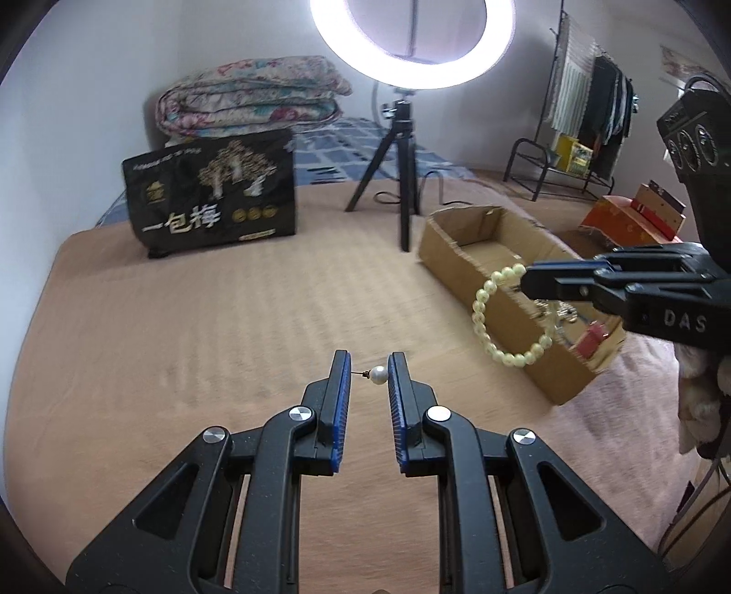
The real-world distance between the bed at (183, 320) and the black printed bag at (215, 201) is approximately 16 cm.
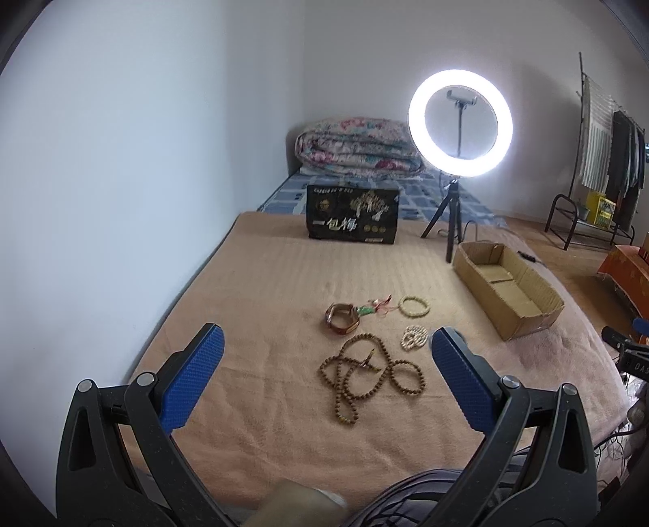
The real-world distance between the tripod at (460, 130) and the black printed bag at (353, 215) is approximately 35 cm.
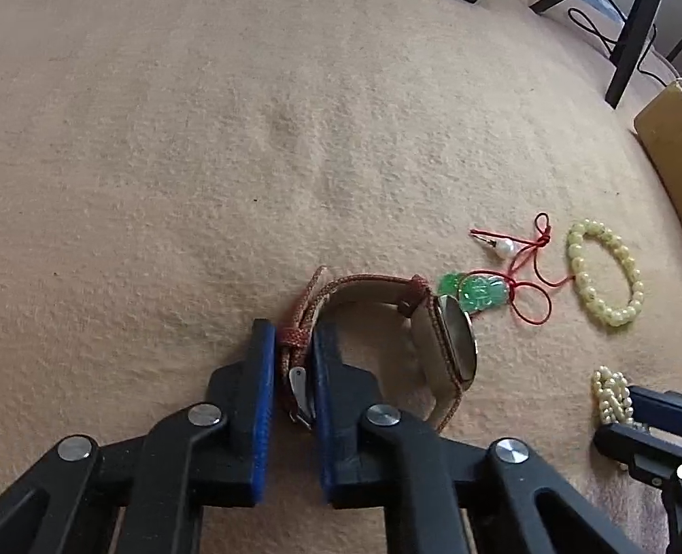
The real-world distance between point (394, 322) and the wristwatch at (451, 343) is approximately 2 cm.
